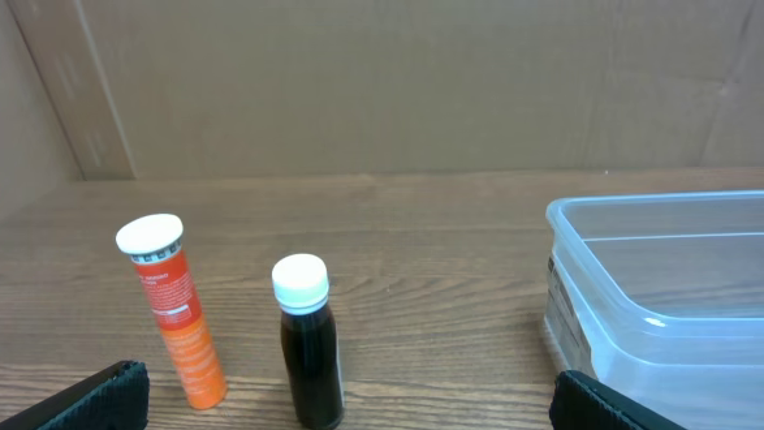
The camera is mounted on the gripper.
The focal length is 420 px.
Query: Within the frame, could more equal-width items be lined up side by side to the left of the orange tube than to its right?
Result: No.
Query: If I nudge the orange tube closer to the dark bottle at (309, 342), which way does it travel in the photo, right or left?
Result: Right.
